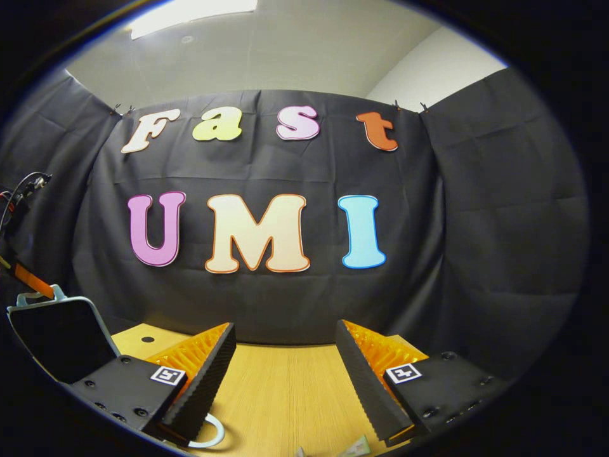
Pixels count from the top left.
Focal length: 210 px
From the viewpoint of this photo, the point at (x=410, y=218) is 78.8 cm away.
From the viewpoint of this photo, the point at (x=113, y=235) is 57.5 cm away.
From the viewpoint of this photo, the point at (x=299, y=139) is 78.7 cm away.
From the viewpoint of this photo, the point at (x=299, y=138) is 78.7 cm away.
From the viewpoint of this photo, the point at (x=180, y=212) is 64.7 cm away.
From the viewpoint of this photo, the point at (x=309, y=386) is 39.7 cm away.
